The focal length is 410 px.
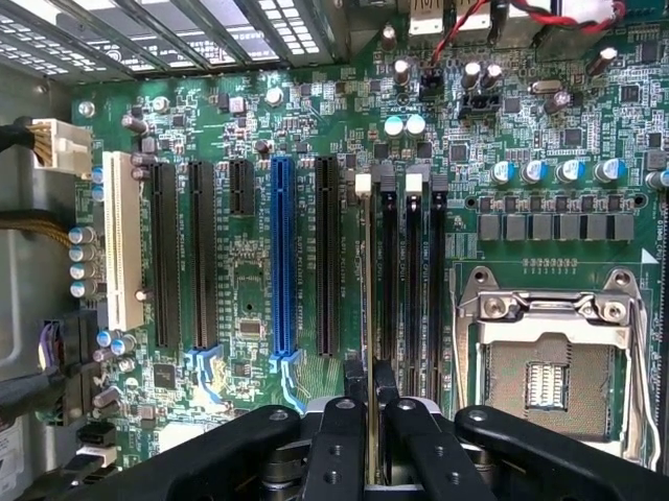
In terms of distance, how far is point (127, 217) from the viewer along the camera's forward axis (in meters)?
0.197

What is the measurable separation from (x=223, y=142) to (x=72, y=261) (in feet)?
0.339

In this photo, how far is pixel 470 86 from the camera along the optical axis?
0.173 metres

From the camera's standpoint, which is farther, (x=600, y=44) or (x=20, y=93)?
(x=20, y=93)

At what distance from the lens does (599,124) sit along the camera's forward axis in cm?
16.8

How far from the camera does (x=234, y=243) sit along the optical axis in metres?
0.199

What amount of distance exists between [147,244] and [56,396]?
0.077 meters

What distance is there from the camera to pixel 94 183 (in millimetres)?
205

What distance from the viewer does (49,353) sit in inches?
7.07

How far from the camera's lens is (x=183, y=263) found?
8.01 inches

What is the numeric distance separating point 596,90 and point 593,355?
0.361 feet

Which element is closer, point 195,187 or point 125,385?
point 195,187

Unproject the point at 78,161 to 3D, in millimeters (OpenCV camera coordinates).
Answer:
(-126, -46, 201)

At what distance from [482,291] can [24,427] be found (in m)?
0.226

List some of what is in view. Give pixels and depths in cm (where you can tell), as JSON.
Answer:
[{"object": "processor socket", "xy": [543, 360], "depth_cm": 17.4}, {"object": "ram", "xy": [368, 292]}, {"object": "motherboard", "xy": [251, 303], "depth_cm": 19.9}]

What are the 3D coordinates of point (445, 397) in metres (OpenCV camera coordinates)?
(0.050, 0.063, 0.183)

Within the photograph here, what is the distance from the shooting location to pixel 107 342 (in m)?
0.205
